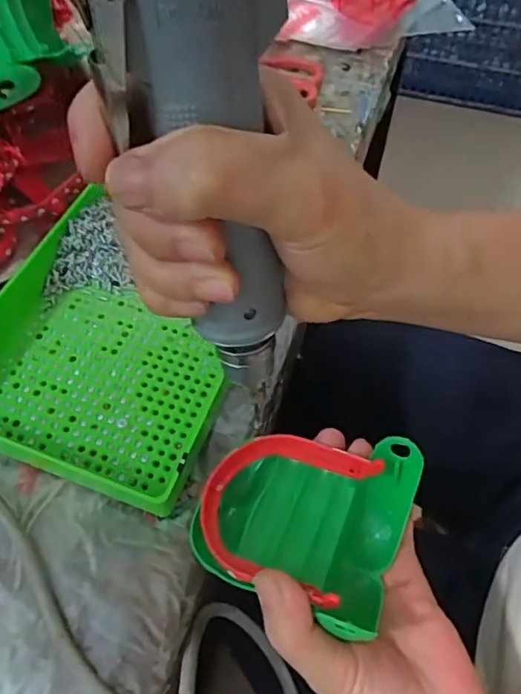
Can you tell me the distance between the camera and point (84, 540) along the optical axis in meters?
0.288

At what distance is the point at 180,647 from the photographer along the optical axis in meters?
0.271

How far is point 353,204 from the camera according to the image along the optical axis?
6.54 inches

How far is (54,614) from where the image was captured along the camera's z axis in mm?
264

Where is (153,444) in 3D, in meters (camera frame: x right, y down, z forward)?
(-0.060, 0.055, 0.310)

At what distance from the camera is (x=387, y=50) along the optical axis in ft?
1.899

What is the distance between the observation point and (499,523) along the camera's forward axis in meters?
0.399

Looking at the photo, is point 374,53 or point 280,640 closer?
point 280,640

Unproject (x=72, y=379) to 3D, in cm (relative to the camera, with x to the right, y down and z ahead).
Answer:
(-11.2, 1.9, 33.0)

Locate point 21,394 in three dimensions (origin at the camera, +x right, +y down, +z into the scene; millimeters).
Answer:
(-140, 28, 324)

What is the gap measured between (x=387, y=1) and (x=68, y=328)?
0.500 meters

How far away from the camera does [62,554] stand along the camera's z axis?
11.17 inches

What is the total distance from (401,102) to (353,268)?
207.7 centimetres

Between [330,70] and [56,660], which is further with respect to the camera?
[330,70]

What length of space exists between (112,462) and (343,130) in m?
0.361

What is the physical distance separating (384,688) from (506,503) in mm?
215

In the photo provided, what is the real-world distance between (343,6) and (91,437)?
55.4 centimetres

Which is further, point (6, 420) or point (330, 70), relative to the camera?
point (330, 70)

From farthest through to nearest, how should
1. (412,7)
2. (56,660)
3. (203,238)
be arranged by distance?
1. (412,7)
2. (56,660)
3. (203,238)

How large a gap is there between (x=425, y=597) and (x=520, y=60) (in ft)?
6.141

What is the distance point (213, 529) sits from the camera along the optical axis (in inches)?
10.32

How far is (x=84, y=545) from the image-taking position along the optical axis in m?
0.287

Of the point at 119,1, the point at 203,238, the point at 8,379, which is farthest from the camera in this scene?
the point at 8,379
